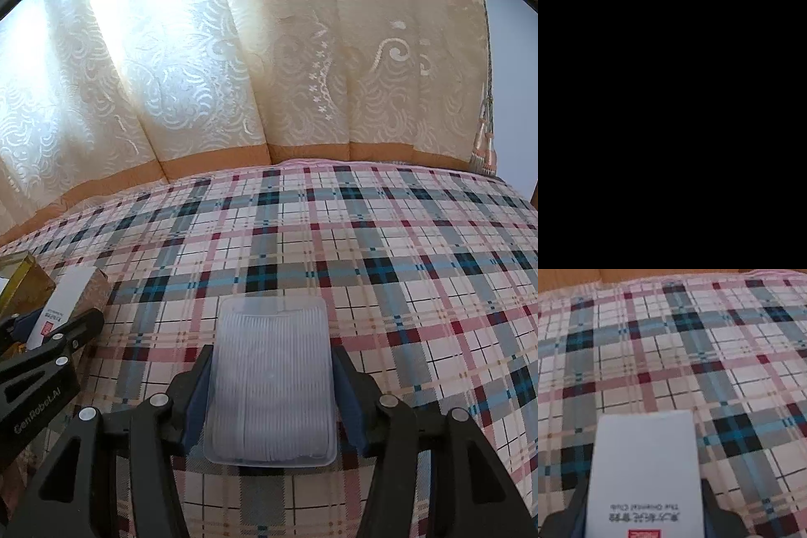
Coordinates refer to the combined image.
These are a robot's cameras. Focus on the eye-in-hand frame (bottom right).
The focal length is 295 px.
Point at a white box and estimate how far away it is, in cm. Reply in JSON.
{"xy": [644, 508], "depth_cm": 9.6}
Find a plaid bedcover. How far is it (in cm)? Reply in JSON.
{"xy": [795, 372], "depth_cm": 17.9}
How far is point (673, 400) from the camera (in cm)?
17.0
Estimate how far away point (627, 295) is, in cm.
25.2
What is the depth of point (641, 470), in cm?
10.6
